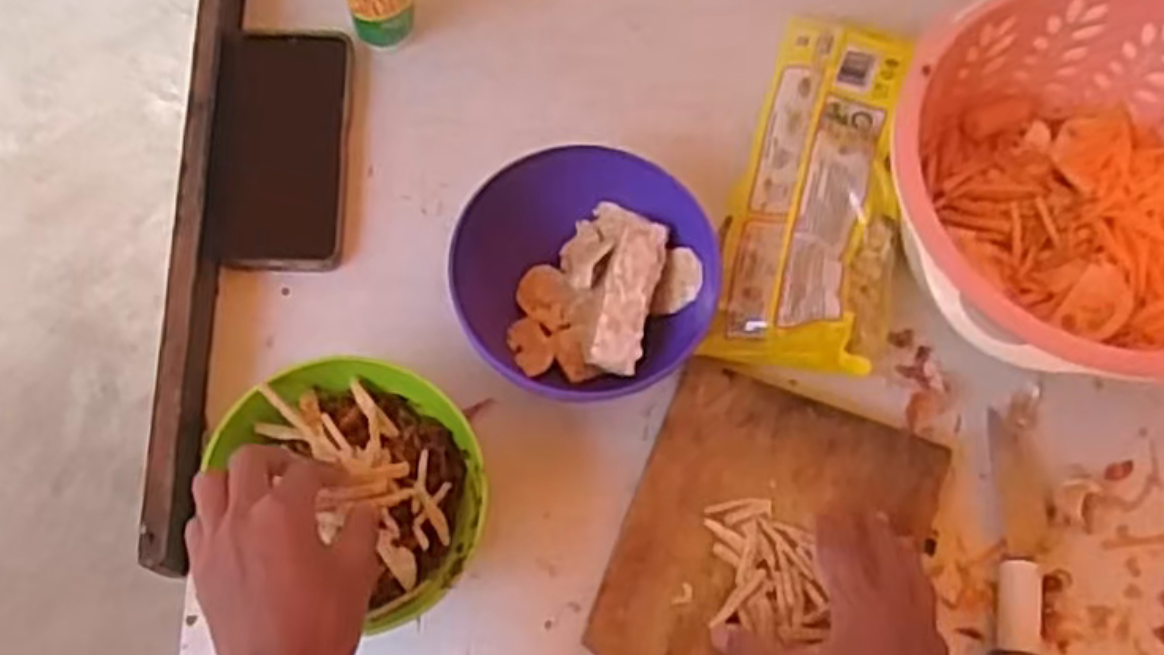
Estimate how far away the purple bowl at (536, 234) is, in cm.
63.3
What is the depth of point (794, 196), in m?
0.643
